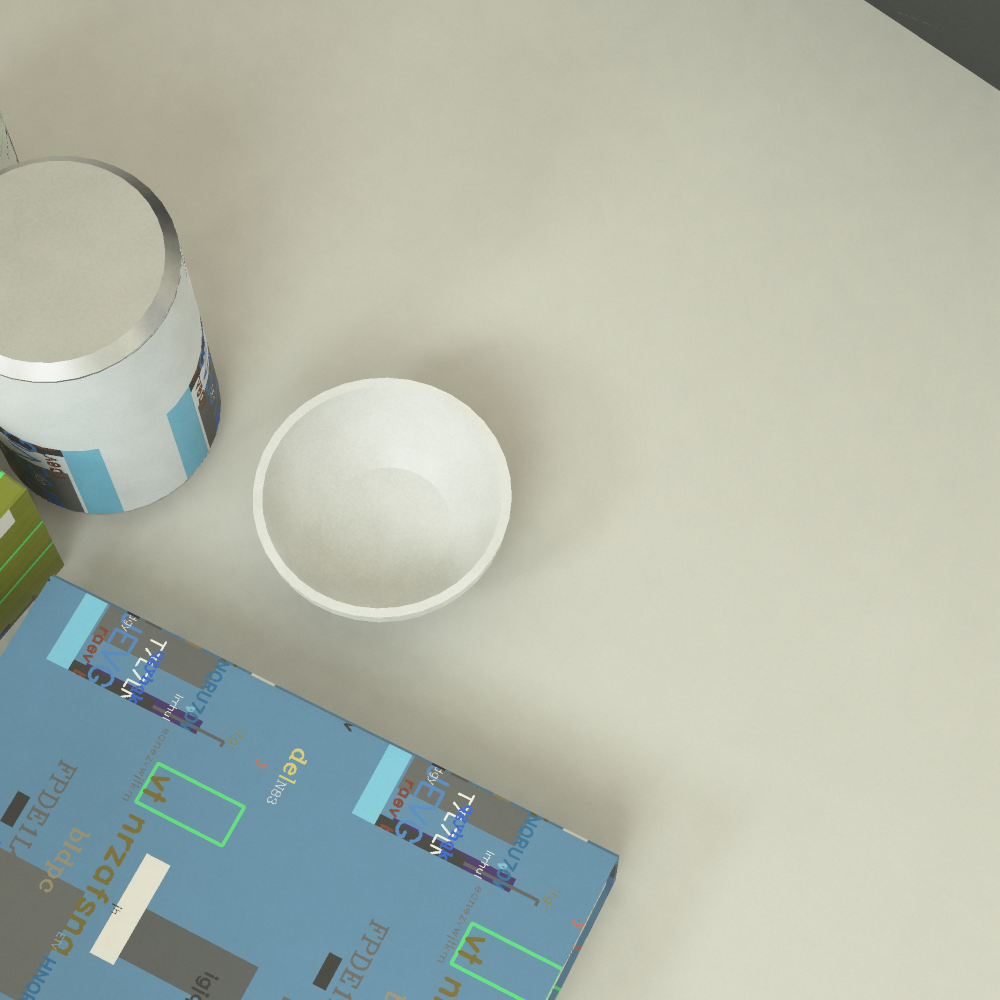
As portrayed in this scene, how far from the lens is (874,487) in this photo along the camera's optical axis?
2.608ft

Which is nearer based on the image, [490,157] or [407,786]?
[407,786]

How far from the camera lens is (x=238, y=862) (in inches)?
28.20

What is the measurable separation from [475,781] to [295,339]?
16.5 cm

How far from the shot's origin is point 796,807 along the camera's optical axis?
0.76 m

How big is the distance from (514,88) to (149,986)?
33.9 centimetres

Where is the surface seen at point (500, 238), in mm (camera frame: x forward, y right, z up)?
(831, 0, 89)

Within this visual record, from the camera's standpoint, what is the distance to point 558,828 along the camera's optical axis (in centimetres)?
71.9

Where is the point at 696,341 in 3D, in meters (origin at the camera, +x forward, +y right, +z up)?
(0.816, 0.066, 0.053)

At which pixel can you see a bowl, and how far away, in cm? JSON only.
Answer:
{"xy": [382, 499], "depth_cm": 79.1}

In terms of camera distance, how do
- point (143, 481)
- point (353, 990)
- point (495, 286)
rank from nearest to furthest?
1. point (353, 990)
2. point (143, 481)
3. point (495, 286)

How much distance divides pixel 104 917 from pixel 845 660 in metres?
0.24

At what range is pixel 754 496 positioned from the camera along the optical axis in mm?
794

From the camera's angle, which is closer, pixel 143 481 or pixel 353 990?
pixel 353 990

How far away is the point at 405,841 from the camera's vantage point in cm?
71.8

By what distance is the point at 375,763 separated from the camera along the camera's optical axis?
2.387 feet

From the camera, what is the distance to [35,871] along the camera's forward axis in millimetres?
716

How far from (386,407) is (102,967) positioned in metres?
0.20
